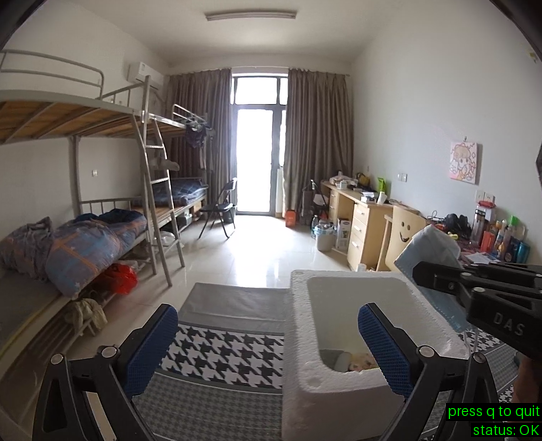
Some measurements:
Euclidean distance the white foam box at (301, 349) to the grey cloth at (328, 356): 0.15 m
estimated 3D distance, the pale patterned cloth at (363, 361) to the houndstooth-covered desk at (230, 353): 0.21 m
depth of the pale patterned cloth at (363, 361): 0.24 m
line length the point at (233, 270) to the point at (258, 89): 3.19 m
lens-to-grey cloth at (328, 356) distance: 0.25 m
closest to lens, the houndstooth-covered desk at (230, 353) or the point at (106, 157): the houndstooth-covered desk at (230, 353)
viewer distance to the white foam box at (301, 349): 0.15 m
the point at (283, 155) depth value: 3.74 m
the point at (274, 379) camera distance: 0.26 m
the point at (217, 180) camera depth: 3.64 m
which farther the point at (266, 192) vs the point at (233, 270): the point at (266, 192)
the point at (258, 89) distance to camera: 3.48 m
